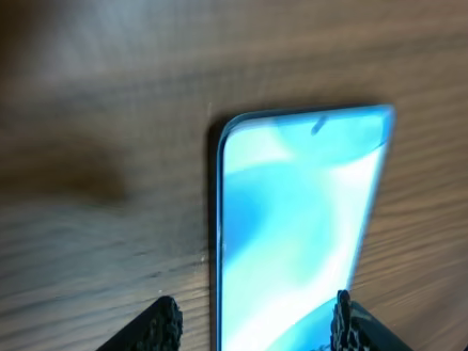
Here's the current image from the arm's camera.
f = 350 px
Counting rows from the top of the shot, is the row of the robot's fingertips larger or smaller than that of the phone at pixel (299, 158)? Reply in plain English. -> The row number is larger for the robot's fingertips.
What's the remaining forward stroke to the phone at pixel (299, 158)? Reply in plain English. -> Along the tool axis, the phone at pixel (299, 158) sits beyond the tool tip by 48 millimeters.
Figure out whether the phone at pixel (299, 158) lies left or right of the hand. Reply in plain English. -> To line up with the phone at pixel (299, 158), the gripper must shift right.
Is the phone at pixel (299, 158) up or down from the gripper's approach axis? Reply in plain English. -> For pointing at the phone at pixel (299, 158), the required vertical shift in the gripper frame is up.
